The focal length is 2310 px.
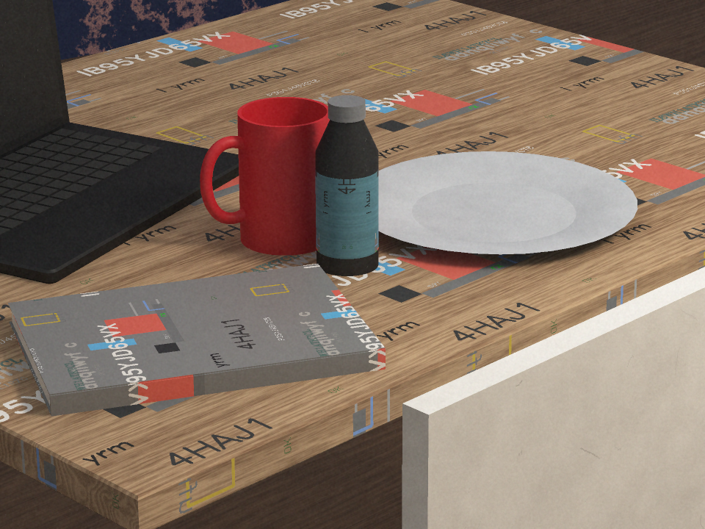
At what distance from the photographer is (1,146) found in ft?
6.846

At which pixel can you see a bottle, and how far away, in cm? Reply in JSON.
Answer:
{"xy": [346, 191], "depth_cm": 182.8}

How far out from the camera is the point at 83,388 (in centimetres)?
162.8

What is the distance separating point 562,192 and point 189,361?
1.561ft

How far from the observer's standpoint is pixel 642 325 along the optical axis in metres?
1.394

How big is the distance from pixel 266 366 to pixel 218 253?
0.258 metres

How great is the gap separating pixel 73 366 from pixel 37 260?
0.217 metres

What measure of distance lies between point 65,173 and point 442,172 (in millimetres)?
333

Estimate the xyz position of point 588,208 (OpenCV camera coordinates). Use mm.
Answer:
(202, -48, 1972)

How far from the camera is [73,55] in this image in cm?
476.2

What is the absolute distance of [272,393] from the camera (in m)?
1.657

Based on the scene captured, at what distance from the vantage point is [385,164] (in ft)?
6.878

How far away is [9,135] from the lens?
2.096 meters

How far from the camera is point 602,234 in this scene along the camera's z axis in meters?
1.898

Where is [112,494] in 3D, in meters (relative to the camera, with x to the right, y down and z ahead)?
(-0.159, 0.152, 1.533)

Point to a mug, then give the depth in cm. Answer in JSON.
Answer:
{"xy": [272, 174], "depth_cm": 187.1}

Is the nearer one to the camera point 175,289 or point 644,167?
point 175,289

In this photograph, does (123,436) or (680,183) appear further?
(680,183)

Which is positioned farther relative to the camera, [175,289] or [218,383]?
[175,289]
